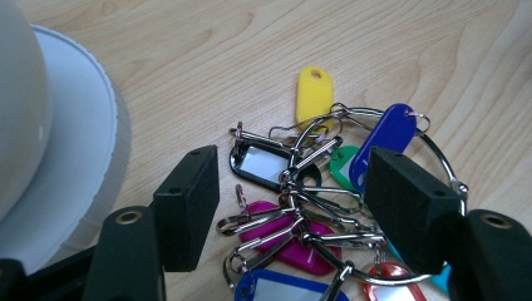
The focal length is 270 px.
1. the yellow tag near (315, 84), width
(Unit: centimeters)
2.1 cm.
